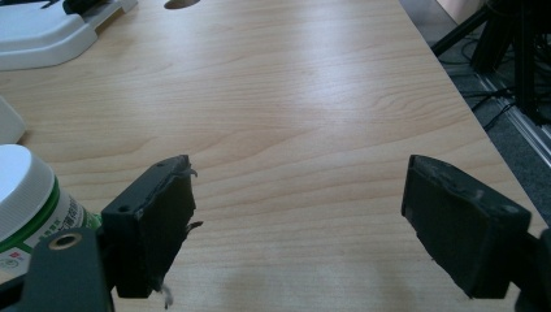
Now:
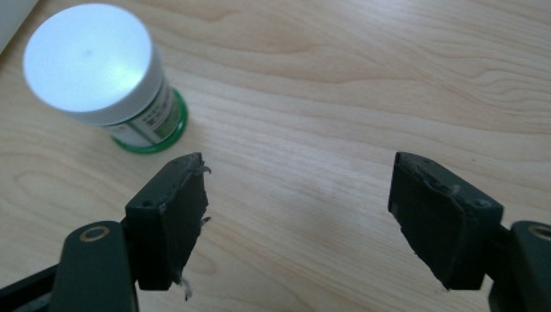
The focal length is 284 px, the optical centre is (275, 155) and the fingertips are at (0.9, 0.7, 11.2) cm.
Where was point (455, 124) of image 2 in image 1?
[375, 144]
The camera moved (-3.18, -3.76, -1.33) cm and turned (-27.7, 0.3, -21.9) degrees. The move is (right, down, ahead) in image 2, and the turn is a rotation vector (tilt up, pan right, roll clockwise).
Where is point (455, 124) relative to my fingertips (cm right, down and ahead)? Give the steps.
Same point in image 1: (375, 144)
Lens distortion: small
Corrected for the turn = (375, 144) rotated by (27.7, -0.3, 21.9) degrees = (409, 42)
Parallax in y = 42 − 124 = -82 px
Pixels from centre = 42 − 155 = -113 px
Depth = (focal length × move down − pixels from centre × move ahead) ÷ parallax = (284 × (-3.76) − (-113) × (-1.33)) ÷ (-82) = (-1067.84 − 150.29) ÷ (-82) = -1218.13 ÷ (-82) = 14.9 cm
Right of the camera ≈ 9.6 cm
Down from the camera ≈ -1.7 cm
From the fingertips = (right, down, depth) − fingertips = (9.6, -1.7, 14.9) − (0.9, 0.7, 11.2) = (8.7, -2.4, 3.7) cm
Would closing now pinch that exact spot? no
